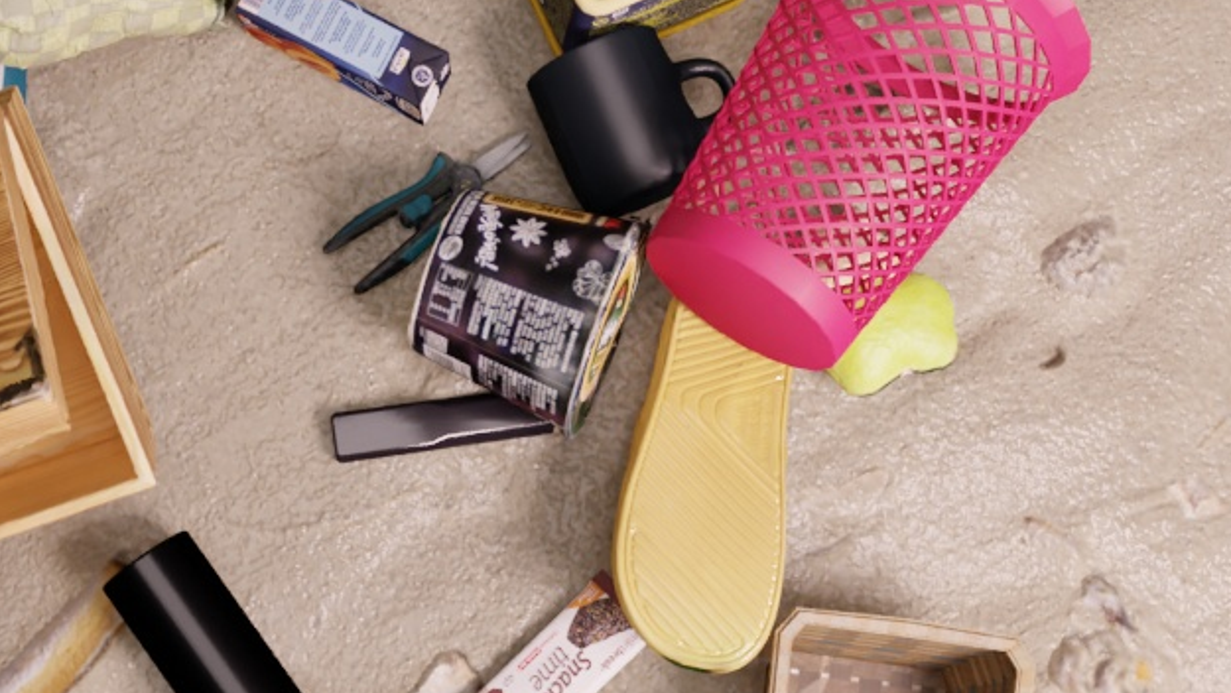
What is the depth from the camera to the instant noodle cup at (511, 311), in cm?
106.6
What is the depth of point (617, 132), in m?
1.06
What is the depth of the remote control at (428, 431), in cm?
111.0
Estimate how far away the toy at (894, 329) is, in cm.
111.1
